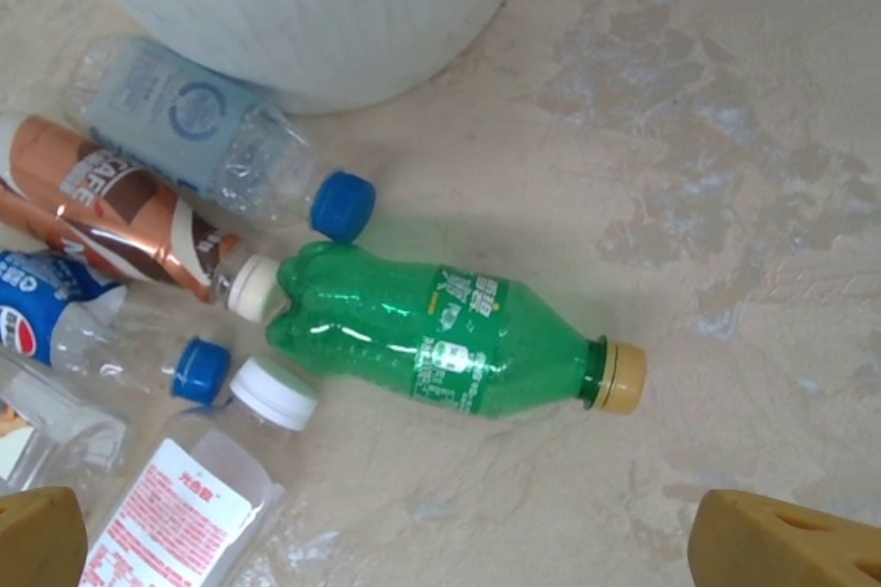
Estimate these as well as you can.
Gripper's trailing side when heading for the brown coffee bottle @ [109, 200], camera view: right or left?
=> right
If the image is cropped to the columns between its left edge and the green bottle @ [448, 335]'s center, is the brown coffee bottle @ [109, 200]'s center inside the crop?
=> yes
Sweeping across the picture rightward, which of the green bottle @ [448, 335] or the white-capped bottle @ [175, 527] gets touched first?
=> the white-capped bottle
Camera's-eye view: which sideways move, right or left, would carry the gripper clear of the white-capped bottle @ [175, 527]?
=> right
